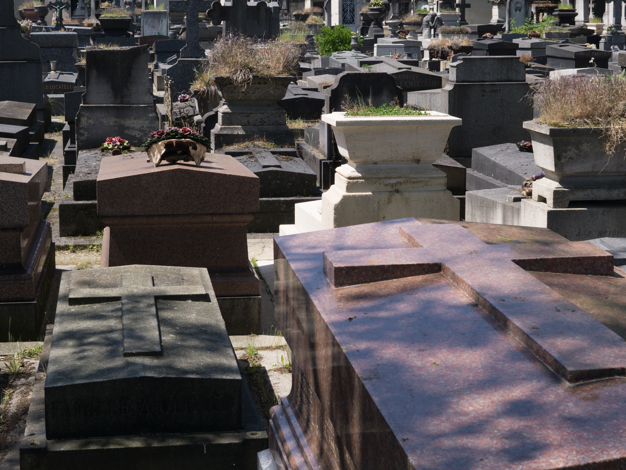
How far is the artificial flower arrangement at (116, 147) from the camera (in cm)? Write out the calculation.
Opposite edges: (100, 147), (131, 146)
True size ≈ 33.4 cm
Apparent size = sqrt((131 - 100)^2 + (147 - 146)^2) = 31 px
Focal length ≈ 820 px
Distance = focal length * true size / apparent size = 820 * 33.4 / 31 = 883.5 cm
